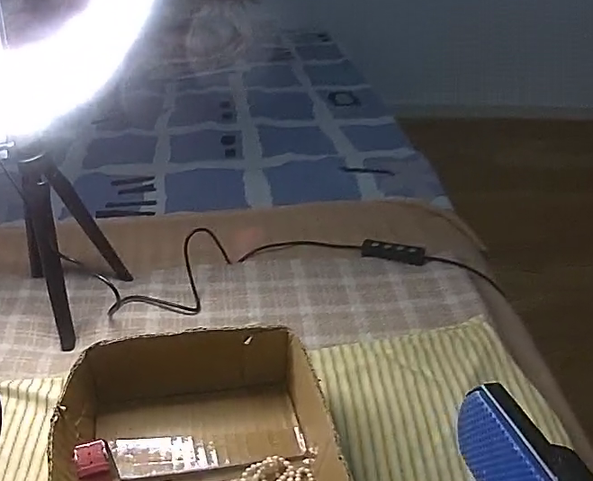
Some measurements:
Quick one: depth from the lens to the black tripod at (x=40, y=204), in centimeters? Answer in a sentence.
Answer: The distance from the camera to the black tripod at (x=40, y=204) is 45.2 cm.
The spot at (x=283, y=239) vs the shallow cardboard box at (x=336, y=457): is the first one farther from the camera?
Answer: Yep
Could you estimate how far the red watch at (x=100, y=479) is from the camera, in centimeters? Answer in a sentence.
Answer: The red watch at (x=100, y=479) lies at roughly 30.1 cm from the camera.
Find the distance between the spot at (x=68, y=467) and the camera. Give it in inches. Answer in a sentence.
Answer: From the viewpoint of this photo, the spot at (x=68, y=467) is 12.7 in away.
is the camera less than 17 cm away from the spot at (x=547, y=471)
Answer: Yep
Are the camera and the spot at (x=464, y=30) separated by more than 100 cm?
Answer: Yep
